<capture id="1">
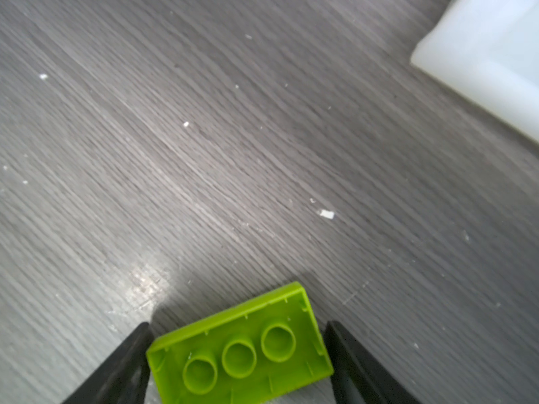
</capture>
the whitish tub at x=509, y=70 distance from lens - 7.2 centimetres.
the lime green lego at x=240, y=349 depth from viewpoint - 8.8 centimetres.
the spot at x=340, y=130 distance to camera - 10.6 centimetres.
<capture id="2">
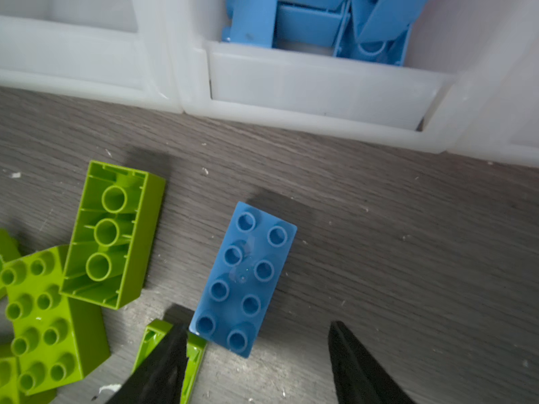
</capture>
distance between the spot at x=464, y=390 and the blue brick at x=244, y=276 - 12.7 centimetres.
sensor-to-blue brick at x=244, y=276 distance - 10.8 centimetres.
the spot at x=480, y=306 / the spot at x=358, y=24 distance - 14.6 centimetres.
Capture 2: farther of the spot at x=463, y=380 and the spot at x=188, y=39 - The spot at x=463, y=380.
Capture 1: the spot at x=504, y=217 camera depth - 11.3 centimetres.
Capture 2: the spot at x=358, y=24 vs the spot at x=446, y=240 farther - The spot at x=446, y=240.
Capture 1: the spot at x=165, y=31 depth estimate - 9.8 centimetres.
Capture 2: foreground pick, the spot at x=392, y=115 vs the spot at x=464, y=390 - The spot at x=392, y=115.
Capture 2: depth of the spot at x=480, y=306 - 12.3 centimetres.
